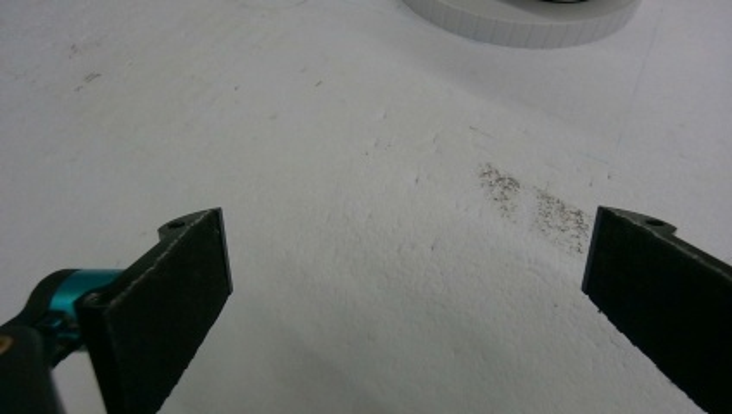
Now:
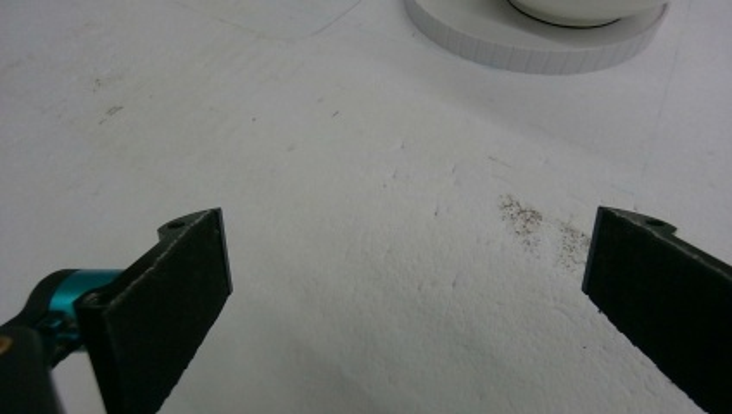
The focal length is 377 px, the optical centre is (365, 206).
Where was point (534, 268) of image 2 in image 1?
[510, 232]
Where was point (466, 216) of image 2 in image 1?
[446, 183]
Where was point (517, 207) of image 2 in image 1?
[495, 175]
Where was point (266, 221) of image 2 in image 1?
[248, 187]
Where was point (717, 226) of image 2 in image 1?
[684, 194]
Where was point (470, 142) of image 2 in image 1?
[452, 112]
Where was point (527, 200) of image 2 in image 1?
[505, 168]
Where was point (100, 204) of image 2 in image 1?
[79, 170]
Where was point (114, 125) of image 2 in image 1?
[92, 92]
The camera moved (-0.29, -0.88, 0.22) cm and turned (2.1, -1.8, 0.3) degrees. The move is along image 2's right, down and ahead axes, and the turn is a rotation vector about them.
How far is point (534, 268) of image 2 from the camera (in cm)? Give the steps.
In image 1: (510, 232)
Lens distortion: small
With the camera's turn undone = (510, 232) rotated by (-2.1, 1.8, -0.3) degrees = (524, 246)
Disparity in y = 246 - 268 = -22 px
Pixels from centre = 246 - 206 = 40 px
Depth = (focal length * move down - pixels from centre * move ahead) / disparity = (377 * (-0.88) - 40 * 0.22) / (-22) = (-331.76 - 8.8) / (-22) = -340.56 / (-22) = 15.5 cm
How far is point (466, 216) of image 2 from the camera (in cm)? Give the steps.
In image 1: (446, 183)
Lens distortion: small
With the camera's turn undone = (446, 183) rotated by (-2.1, 1.8, -0.3) degrees = (458, 196)
Disparity in y = 196 - 216 = -20 px
Pixels from centre = 196 - 206 = -10 px
Depth = (focal length * move down - pixels from centre * move ahead) / disparity = (377 * (-0.88) - (-10) * 0.22) / (-20) = (-331.76 - (-2.2)) / (-20) = -329.56 / (-20) = 16.5 cm
